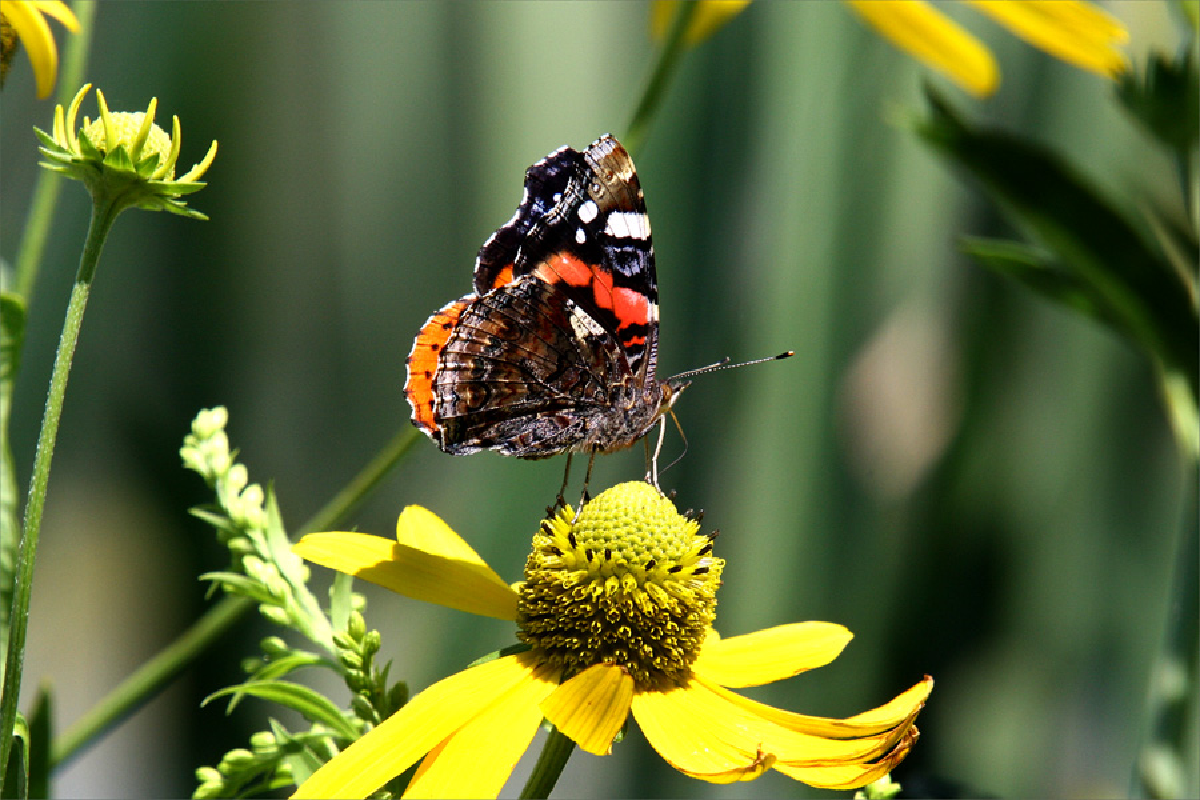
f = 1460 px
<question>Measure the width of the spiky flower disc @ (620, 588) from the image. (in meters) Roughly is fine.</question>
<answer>0.02</answer>
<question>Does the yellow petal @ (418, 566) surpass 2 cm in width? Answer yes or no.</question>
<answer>no</answer>
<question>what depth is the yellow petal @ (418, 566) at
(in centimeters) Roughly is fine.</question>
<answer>13</answer>
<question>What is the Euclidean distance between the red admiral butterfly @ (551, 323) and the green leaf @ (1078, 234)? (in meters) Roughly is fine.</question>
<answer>0.06</answer>
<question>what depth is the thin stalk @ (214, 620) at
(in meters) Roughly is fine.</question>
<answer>0.13</answer>
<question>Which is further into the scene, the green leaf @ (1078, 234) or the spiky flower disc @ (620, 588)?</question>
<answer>green leaf</answer>
